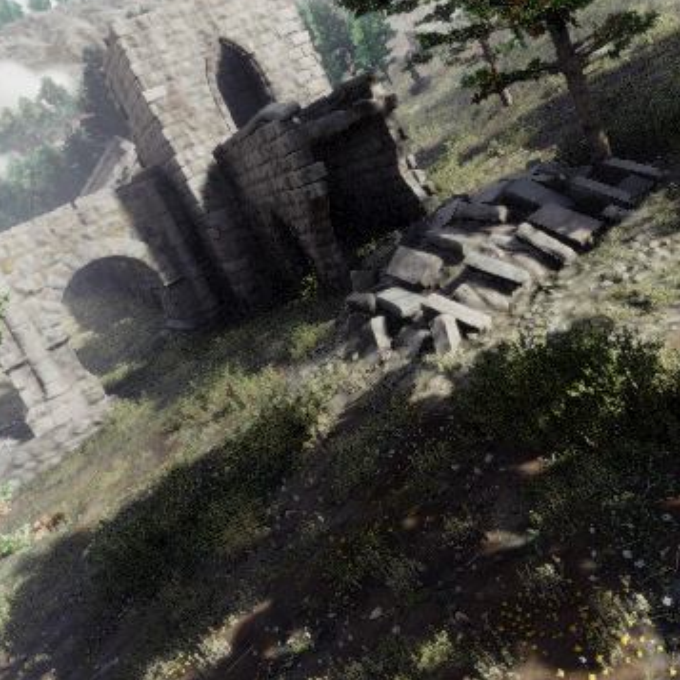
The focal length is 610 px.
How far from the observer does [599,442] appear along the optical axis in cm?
652

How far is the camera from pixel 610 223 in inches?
405

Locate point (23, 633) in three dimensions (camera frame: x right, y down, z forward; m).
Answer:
(-5.29, 4.79, 10.70)

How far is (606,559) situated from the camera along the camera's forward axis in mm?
5293

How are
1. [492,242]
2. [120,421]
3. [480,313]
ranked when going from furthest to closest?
[120,421] > [492,242] > [480,313]

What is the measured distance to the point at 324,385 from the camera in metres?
11.5

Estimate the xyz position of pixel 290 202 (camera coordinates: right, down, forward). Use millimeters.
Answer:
(-1302, -3603, 15404)

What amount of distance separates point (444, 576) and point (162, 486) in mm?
7273

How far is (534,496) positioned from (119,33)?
674 inches

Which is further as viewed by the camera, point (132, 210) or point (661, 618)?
point (132, 210)

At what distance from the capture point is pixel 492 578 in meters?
5.85

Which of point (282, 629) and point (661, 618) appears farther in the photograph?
point (282, 629)

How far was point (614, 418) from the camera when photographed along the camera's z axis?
628cm

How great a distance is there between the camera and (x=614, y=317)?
7.98 metres

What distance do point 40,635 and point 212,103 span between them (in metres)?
14.5

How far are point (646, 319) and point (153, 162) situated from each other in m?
17.8

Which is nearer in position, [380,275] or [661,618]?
[661,618]

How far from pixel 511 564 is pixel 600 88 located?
16.3 m

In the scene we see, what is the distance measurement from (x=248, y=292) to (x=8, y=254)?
752cm

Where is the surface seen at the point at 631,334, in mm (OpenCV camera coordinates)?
(3481, -119, 7521)

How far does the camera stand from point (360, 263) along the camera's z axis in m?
16.2

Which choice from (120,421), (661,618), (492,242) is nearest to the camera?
(661,618)

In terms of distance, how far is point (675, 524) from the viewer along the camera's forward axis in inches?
204
